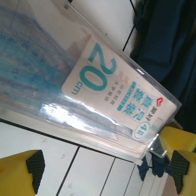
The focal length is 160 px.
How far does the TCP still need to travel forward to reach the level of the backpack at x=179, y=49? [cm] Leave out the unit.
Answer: 15.4
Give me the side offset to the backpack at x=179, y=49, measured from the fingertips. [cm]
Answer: right 9.7
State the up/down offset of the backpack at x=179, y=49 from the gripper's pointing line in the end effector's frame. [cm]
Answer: up 3.6
